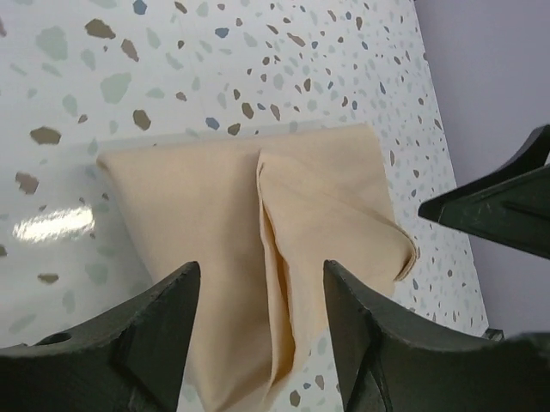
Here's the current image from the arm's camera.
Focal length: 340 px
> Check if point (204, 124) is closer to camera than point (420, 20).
Yes.
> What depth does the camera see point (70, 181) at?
26.0 cm.
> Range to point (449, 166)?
67.5 cm.
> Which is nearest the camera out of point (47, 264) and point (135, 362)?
Point (135, 362).
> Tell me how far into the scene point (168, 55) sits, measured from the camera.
32.3 cm.
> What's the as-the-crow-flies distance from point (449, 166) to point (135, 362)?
71.6 cm.
